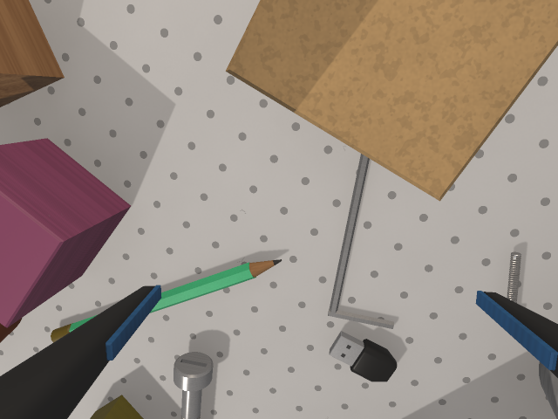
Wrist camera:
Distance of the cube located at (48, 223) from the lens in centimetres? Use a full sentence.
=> The cube located at (48, 223) has a depth from the camera of 14.2 centimeters.
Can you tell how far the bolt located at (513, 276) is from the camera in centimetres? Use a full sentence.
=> The depth of the bolt located at (513, 276) is 16.5 centimeters.
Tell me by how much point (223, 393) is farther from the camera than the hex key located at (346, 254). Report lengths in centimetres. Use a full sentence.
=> The difference in camera distance, point (223, 393) minus the hex key located at (346, 254), is 3.5 centimeters.
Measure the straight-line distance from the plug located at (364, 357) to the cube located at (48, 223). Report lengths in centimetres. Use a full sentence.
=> A string stretched from the plug located at (364, 357) to the cube located at (48, 223) would measure 14.2 centimeters.
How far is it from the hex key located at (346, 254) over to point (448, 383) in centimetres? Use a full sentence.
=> The real-world distance between the hex key located at (346, 254) and point (448, 383) is approximately 8.2 centimeters.
